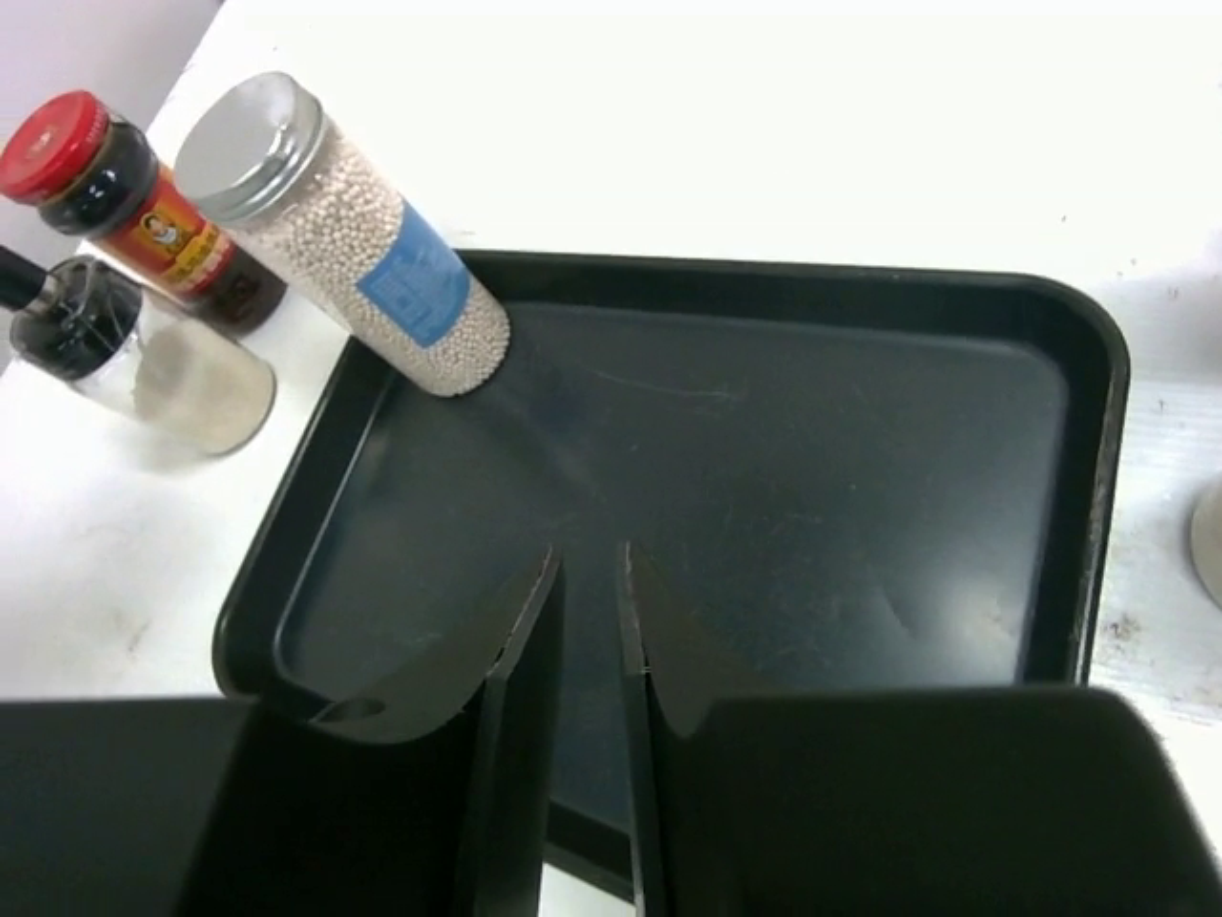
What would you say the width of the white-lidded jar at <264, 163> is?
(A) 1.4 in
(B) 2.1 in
(B)
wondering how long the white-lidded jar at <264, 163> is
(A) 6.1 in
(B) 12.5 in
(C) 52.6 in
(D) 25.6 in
(A)
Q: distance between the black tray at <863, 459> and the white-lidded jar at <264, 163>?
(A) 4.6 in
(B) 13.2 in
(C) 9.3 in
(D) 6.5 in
(C)
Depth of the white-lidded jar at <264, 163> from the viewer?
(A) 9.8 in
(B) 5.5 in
(A)
